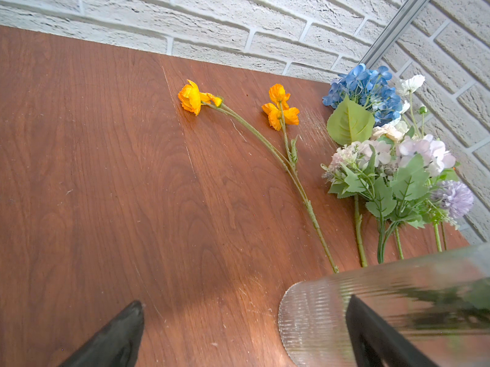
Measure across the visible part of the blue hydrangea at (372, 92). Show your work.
Actual size ≈ 16.2 cm
Edge pixels: (338, 78), (402, 105)
Size in pixels = sqrt((402 - 338)^2 + (105 - 78)^2) = 69 px
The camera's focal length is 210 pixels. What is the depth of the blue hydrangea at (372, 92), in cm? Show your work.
Depth = focal length * actual size / size in pixels = 210 * 16.2 / 69 = 49.3 cm
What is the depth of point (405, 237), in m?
0.396
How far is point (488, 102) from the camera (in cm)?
45.8
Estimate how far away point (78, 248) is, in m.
0.197
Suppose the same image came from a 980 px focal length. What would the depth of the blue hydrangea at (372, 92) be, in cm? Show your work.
Depth = focal length * actual size / size in pixels = 980 * 16.2 / 69 = 230.1 cm
